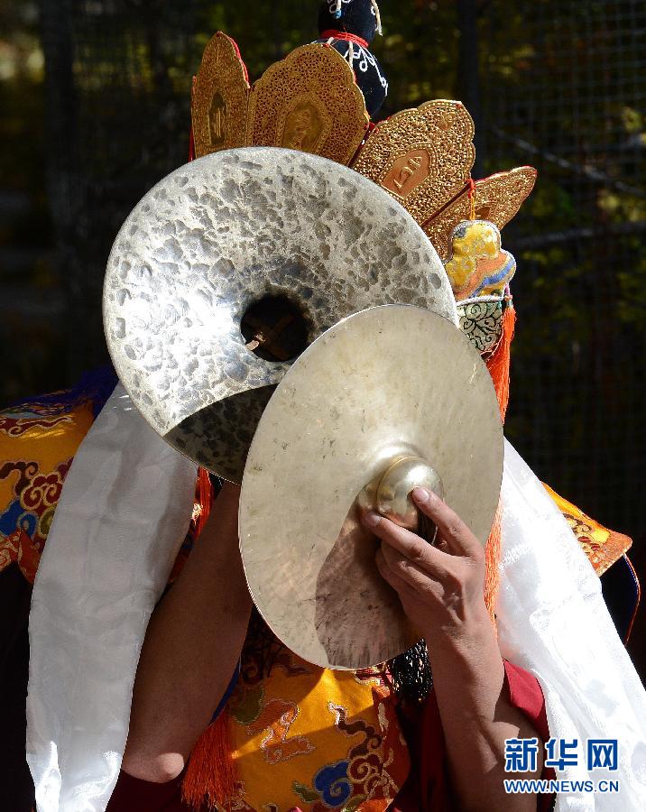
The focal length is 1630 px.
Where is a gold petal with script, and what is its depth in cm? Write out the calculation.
Location: (219, 98)
Edge pixels: (216, 152), (223, 33)
Span in pixels = sqrt((223 - 216)^2 + (152 - 33)^2) = 119 px
Actual span ≈ 10.9 cm
Depth = focal length * actual span / span in pixels = 1630 * 10.9 / 119 = 149.3 cm
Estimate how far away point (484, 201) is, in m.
1.600
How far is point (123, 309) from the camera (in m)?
1.336
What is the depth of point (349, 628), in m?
1.386
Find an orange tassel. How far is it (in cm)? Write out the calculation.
Location: (501, 390)
Edge pixels: (493, 622), (509, 306)
Span in pixels = sqrt((509 - 493)^2 + (622 - 306)^2) = 316 px
Actual span ≈ 31.8 cm
Depth = focal length * actual span / span in pixels = 1630 * 31.8 / 316 = 164.0 cm
